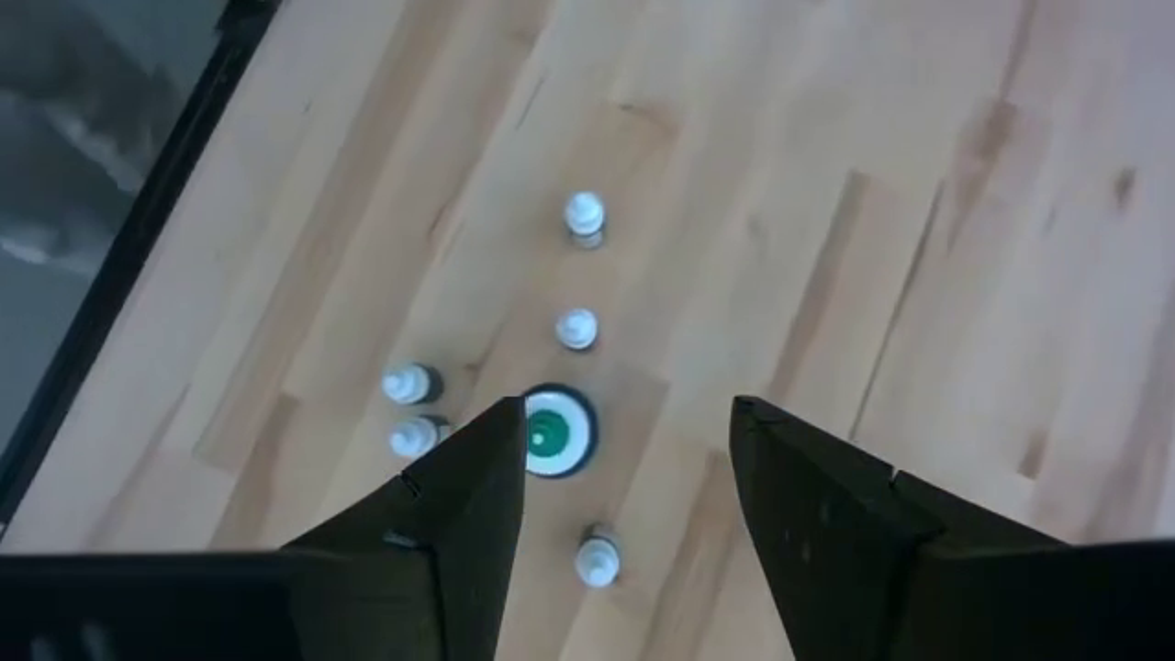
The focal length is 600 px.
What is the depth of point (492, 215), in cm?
30.5
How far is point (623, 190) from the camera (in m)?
0.30
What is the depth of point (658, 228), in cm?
30.1
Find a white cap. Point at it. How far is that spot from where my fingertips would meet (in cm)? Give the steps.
Where the fingertips would meet: at (641, 430), depth ≈ 10.9 cm
White cap: at (597, 559), depth ≈ 24.3 cm
Forward = object depth − fingertip depth = 24.3 − 10.9 = 13.4 cm
Right of the fingertips ≈ -0.5 cm
Down from the fingertips ≈ 7.6 cm
Distance = √(forward² + right² + down²) = √(13.4² + (-0.5)² + 7.6²) = 15.4 cm
